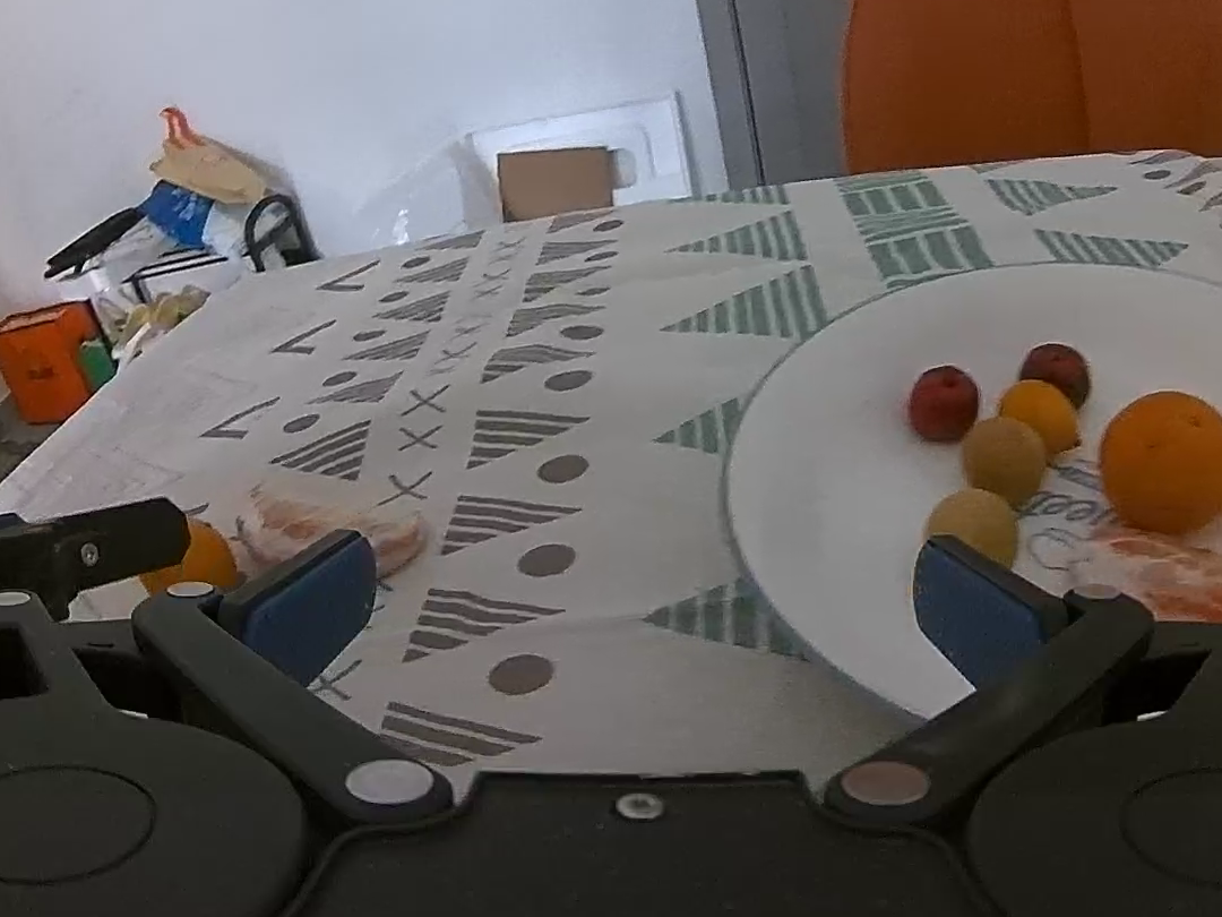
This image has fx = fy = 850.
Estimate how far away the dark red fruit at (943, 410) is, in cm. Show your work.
Physical size ~ 2.4 cm
Endpoints: (943, 366), (943, 442)
Size in the image = 442 - 366 = 76 px
Distance = focal length * physical size / size in the image = 850 * 2.4 / 76 = 26.8 cm
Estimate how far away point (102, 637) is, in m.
0.073
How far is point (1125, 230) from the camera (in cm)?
36.5
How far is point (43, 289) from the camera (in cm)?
208.0
